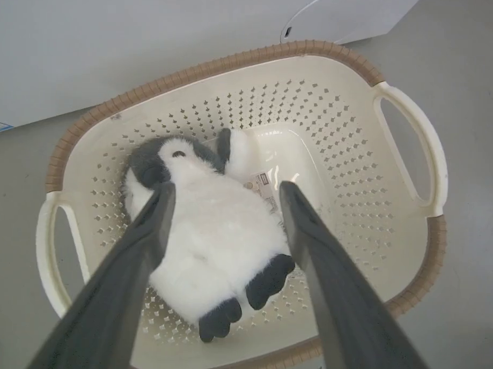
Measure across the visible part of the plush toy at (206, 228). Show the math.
Real size ≈ 19.6 cm
Endpoints: (175, 135), (238, 319)
Size in the image = √((238 - 175)² + (319 - 135)²) = 194 px
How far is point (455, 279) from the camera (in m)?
0.329
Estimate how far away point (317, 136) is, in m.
0.317
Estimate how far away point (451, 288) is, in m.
0.327
